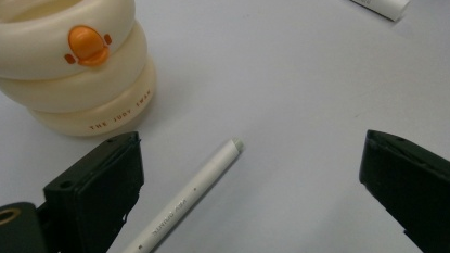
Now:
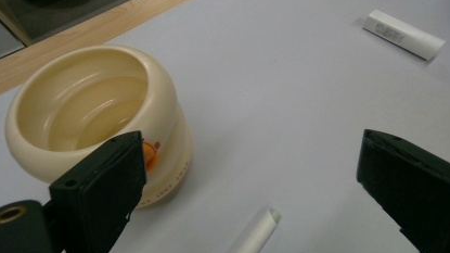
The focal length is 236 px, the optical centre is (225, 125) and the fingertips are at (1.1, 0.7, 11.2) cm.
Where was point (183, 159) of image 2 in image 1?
[145, 85]
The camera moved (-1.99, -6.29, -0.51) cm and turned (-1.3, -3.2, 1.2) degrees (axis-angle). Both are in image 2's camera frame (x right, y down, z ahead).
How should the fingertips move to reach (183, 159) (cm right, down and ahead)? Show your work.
In image 1: (145, 85)
Lens distortion: small
Corrected for the turn = (145, 85) rotated by (1.3, 3.2, -1.2) degrees = (158, 82)
Shift in y = 82 − 159 = -77 px
Pixels from centre = 82 − 125 = -43 px
Depth = (focal length × move down − pixels from centre × move ahead) ÷ shift = (236 × (-6.29) − (-43) × (-0.51)) ÷ (-77) = (-1484.44 − 21.93) ÷ (-77) = -1506.37 ÷ (-77) = 19.6 cm
Right of the camera = (x − centre x) × depth ÷ focal length = (183 − 225) × 19.6 ÷ 236 = -3.5 cm
Down from the camera = (y − centre y) × depth ÷ focal length = (159 − 125) × 19.6 ÷ 236 = 2.8 cm
Offset = (right, down, depth) − fingertips = (-3.5, 2.8, 19.6) − (1.1, 0.7, 11.2) = (-4.6, 2.1, 8.4) cm
Between the fingers? no
